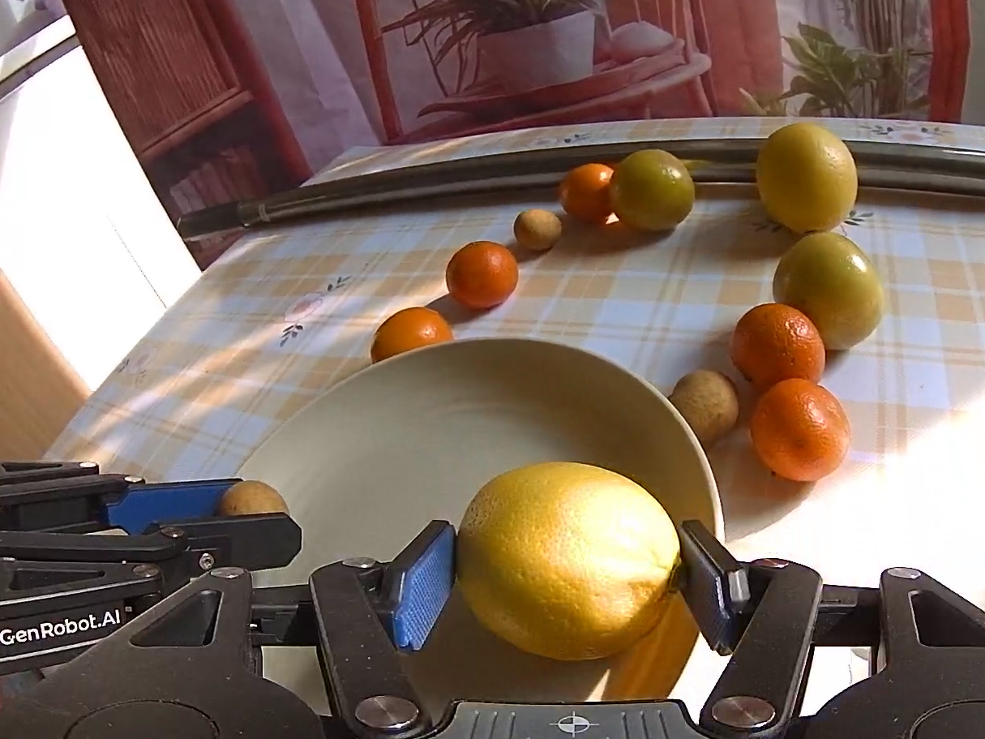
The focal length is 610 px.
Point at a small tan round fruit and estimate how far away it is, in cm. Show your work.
Location: (704, 398)
Edges: (687, 373), (728, 430)
Apparent span = √((728 - 687)² + (430 - 373)²) = 70 px
Real span ≈ 2.5 cm
Distance = focal length · real span / apparent span = 610 · 2.5 / 70 = 21.8 cm
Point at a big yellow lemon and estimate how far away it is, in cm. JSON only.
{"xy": [564, 552], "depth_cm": 11.8}
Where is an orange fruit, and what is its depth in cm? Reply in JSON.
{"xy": [798, 427], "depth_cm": 18.3}
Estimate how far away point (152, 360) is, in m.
0.392
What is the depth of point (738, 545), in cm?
18.8
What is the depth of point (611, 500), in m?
0.126
